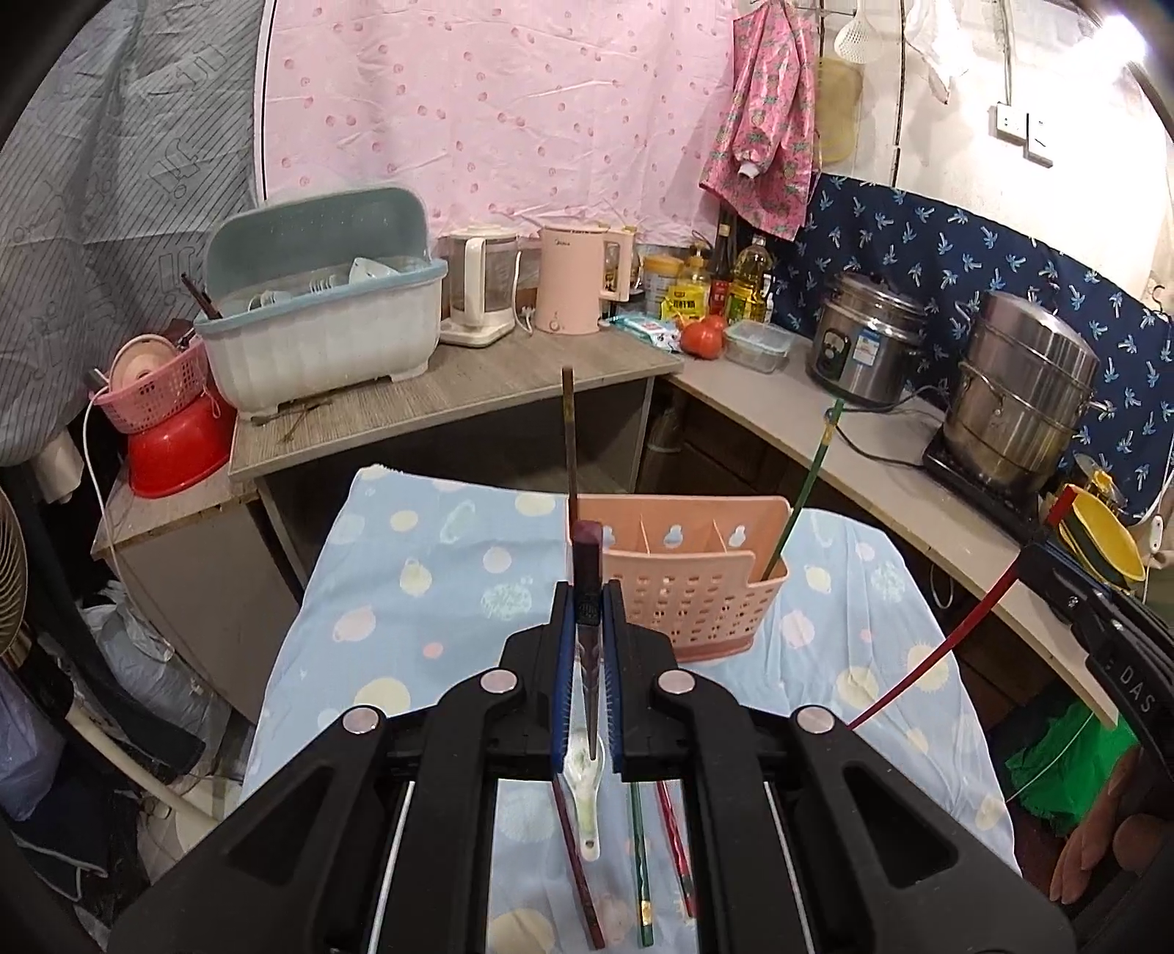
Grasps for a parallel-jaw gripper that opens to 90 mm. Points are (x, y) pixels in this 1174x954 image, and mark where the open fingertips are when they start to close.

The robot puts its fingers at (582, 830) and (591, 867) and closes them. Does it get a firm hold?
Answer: No

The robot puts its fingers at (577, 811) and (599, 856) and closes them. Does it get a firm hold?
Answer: No

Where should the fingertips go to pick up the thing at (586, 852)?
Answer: [[563, 821], [610, 822]]

